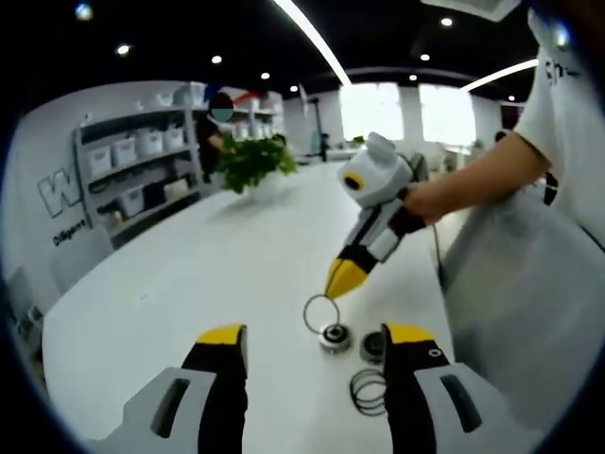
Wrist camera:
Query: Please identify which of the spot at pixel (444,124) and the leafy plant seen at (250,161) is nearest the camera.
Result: the leafy plant seen at (250,161)
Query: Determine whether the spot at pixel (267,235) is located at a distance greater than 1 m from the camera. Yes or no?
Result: no
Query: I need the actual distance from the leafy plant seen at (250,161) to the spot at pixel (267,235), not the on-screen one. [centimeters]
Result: roughly 36 cm
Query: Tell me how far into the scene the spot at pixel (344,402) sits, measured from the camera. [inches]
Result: roughly 6 in
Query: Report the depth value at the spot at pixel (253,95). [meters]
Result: roughly 3.19 m
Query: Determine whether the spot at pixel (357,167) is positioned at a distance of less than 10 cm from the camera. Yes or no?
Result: no
